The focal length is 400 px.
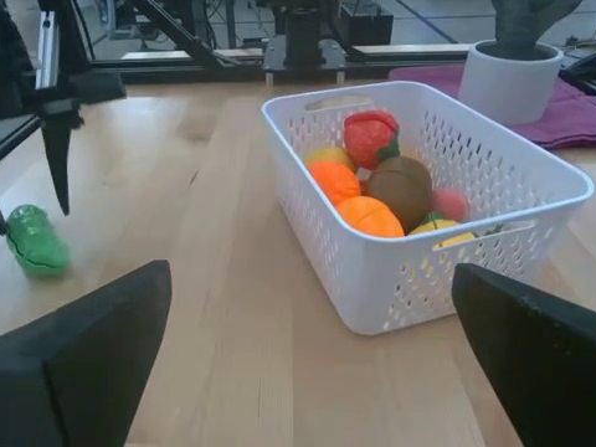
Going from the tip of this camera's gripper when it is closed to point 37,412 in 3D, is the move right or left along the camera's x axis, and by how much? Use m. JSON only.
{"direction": "left", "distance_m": 0.042}

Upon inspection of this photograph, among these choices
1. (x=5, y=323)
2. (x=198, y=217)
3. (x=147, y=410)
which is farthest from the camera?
(x=198, y=217)

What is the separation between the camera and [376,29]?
215.4cm

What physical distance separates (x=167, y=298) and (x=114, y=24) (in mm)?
3391

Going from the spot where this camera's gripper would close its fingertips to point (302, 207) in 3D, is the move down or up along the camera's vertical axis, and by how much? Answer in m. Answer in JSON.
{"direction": "up", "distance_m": 0.028}

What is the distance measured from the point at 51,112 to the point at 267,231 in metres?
0.19

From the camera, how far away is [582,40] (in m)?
3.37

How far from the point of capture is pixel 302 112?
0.33 m

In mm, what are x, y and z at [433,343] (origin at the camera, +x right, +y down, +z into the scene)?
(80, 71, 245)

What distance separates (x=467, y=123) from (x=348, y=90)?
10.0 cm

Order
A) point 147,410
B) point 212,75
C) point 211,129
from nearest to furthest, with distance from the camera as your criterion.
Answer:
point 147,410 → point 211,129 → point 212,75

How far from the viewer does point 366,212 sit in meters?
0.26

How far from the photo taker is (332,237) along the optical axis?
22.6cm

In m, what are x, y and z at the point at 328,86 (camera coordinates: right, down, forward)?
(0.043, -0.201, 0.593)

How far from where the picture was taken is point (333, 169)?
302mm

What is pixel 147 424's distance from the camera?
0.20 m

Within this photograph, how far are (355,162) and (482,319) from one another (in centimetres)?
24.6

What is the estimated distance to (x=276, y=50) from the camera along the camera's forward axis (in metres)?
0.63

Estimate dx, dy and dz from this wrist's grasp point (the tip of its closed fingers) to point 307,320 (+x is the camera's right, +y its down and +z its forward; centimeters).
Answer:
(0.2, 4.4, 14.9)

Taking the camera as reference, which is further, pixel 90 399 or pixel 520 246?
pixel 520 246

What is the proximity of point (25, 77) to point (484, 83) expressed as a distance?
451mm

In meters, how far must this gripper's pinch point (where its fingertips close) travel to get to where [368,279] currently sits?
0.11

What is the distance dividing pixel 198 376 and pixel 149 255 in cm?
12.0

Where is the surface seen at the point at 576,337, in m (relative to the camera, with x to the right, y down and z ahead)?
(0.047, 0.019, 0.071)

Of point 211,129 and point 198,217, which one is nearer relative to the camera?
point 198,217

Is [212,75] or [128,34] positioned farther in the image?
[128,34]

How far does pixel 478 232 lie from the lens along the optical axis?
0.22m
